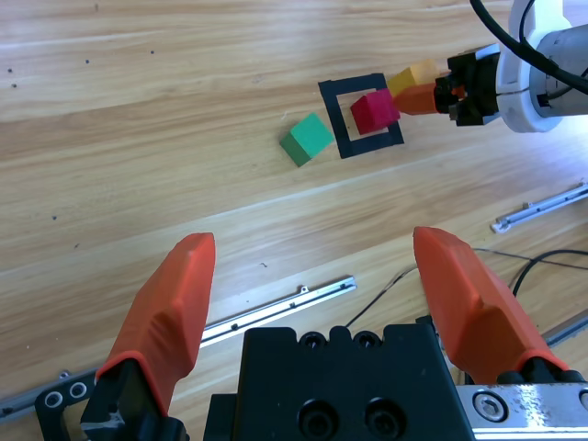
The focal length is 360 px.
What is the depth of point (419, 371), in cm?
6.9
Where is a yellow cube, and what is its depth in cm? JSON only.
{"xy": [412, 74], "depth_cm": 37.8}
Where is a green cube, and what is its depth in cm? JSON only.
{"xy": [308, 139], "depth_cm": 40.5}
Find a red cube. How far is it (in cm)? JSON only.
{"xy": [376, 111], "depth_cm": 43.5}
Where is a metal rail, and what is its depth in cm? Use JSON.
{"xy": [277, 308], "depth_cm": 40.5}
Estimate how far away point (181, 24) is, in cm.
41.3
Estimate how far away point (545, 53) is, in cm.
27.4
